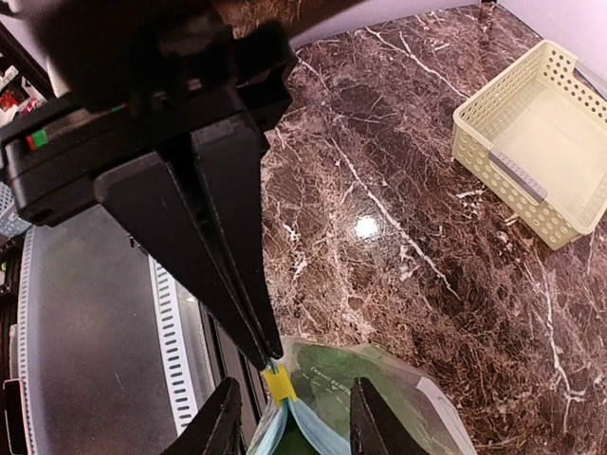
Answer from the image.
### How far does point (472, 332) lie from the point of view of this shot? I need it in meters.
0.308 m

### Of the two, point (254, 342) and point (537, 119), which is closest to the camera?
point (254, 342)

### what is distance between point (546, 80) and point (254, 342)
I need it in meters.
0.605 m

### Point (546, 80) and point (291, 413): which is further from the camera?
point (546, 80)

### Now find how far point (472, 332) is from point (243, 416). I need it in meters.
0.274 m

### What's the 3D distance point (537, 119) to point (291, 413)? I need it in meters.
0.525 m

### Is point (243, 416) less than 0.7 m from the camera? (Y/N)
Y

